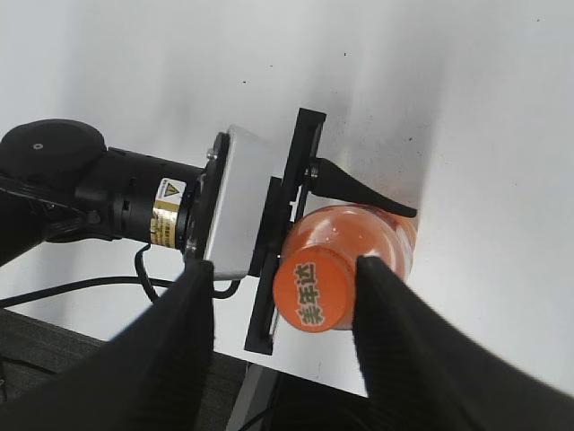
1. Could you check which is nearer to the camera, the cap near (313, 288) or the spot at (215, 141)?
the cap near (313, 288)
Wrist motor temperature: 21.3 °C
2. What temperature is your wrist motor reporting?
My wrist motor is reporting 21.3 °C.
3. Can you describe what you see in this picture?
A black and silver robot arm's gripper is around an orange bottle with Chinese writing on its cap, on a pale surface, with two dark blurry fingers in the foreground.
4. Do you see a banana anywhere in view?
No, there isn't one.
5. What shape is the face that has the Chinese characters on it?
Round, like a circle
